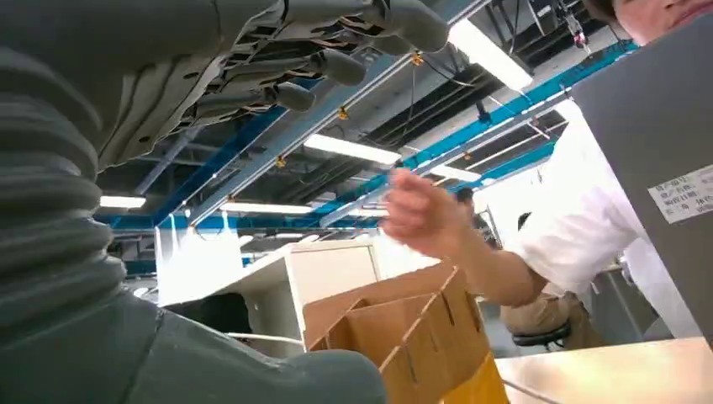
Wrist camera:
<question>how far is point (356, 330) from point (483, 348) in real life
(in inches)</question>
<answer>~3.8 inches</answer>
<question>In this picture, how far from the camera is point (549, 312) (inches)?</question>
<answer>~67.0 inches</answer>
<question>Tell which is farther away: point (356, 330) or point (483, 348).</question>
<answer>point (356, 330)</answer>
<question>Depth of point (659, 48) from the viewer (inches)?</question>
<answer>~8.3 inches</answer>
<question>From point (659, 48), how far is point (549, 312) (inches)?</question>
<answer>~69.4 inches</answer>
